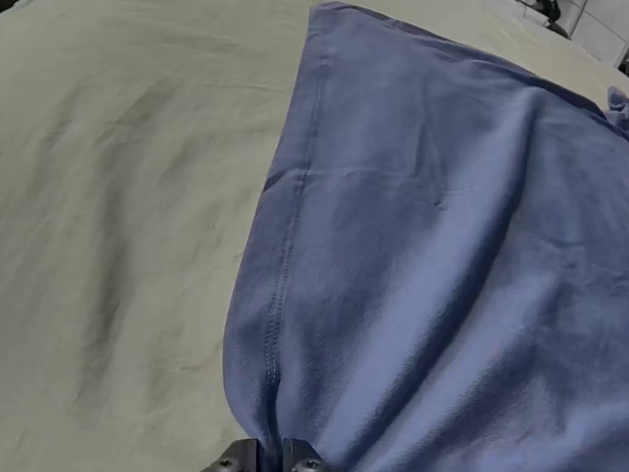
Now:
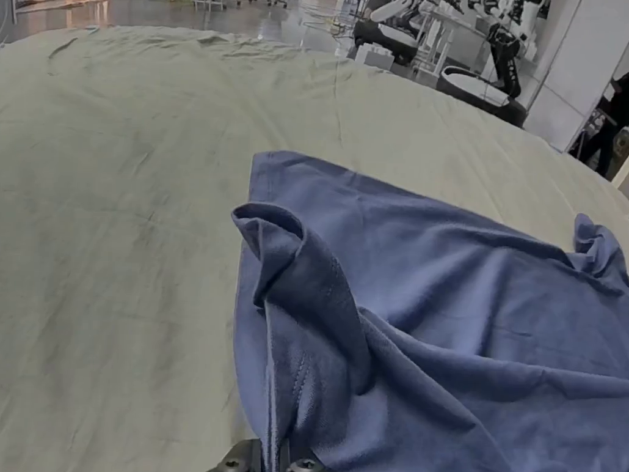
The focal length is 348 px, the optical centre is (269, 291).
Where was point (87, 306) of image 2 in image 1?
[181, 88]
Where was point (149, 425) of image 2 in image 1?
[244, 145]
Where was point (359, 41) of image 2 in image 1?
out of view
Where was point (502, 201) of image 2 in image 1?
[537, 67]
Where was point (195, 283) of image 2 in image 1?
[273, 72]
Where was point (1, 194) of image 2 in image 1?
[86, 50]
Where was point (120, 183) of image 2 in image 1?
[196, 30]
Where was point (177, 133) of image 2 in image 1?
[237, 4]
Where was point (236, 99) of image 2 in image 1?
out of view
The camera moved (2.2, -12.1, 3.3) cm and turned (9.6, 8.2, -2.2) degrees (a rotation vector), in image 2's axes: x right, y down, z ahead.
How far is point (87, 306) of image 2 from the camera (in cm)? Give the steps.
Match in image 1: (181, 88)
Lens distortion: too large to triangulate
Depth by eye ~ 19.7 cm
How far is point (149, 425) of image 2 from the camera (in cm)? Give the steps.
Match in image 1: (244, 145)
Lens distortion: too large to triangulate
Depth by eye ~ 16.3 cm
